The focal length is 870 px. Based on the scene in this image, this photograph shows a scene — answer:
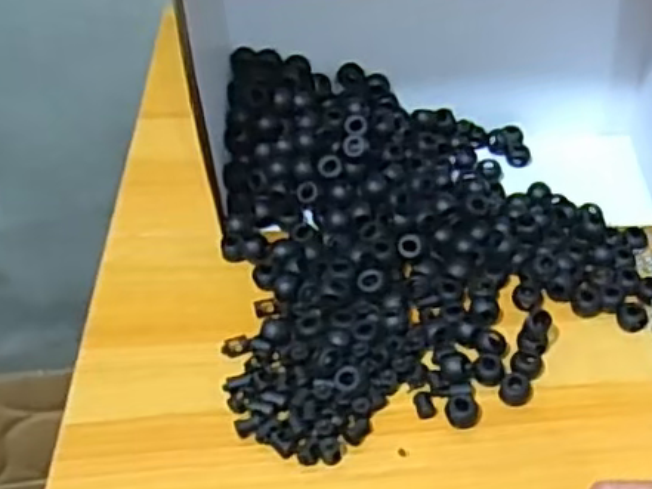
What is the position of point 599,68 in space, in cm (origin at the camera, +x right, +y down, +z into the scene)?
(19.3, -12.3, 58.7)

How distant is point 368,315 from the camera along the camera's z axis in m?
0.494

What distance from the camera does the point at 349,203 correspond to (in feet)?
1.835

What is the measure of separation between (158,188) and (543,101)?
27.3cm

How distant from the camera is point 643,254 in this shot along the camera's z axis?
0.528 meters

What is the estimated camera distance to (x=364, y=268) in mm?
508

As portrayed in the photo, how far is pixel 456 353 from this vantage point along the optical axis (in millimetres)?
467

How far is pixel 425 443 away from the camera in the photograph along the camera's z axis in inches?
17.36

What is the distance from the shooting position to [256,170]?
569mm

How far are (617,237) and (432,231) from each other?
118 mm

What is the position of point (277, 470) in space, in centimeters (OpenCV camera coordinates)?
(-2.1, 11.3, 43.8)

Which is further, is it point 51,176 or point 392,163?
point 51,176

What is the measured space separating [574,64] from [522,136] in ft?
0.206

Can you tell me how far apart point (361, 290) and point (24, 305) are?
66.0cm

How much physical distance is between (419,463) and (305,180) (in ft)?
0.665

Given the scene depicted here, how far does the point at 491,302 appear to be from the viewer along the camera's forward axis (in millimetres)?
490

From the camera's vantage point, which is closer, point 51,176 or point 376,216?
point 376,216

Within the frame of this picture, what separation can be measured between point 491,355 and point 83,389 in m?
0.218

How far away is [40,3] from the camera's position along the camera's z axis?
2.609ft

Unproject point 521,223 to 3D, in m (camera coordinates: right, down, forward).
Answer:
(0.124, -0.013, 0.531)
